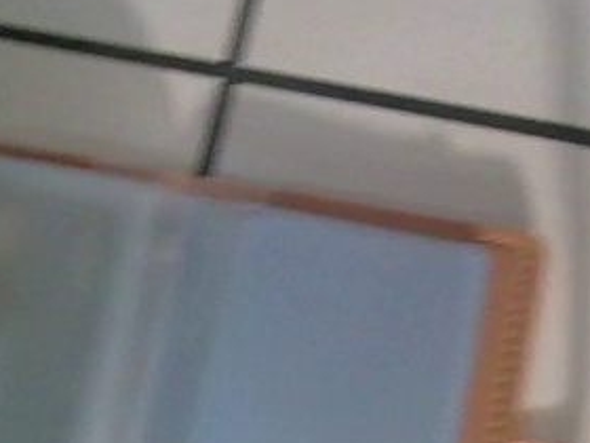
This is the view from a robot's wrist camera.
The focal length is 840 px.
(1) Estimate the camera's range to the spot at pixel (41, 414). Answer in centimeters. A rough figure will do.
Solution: About 18 cm.
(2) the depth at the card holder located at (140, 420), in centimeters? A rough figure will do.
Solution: The camera is 18 cm from the card holder located at (140, 420).
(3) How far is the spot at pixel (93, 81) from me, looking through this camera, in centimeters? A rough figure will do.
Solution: Roughly 20 cm.
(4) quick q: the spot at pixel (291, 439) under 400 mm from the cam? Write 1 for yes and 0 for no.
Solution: 1
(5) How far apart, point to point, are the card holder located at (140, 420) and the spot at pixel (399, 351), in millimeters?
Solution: Roughly 57 mm.
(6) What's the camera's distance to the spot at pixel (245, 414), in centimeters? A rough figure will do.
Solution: Maybe 17 cm.
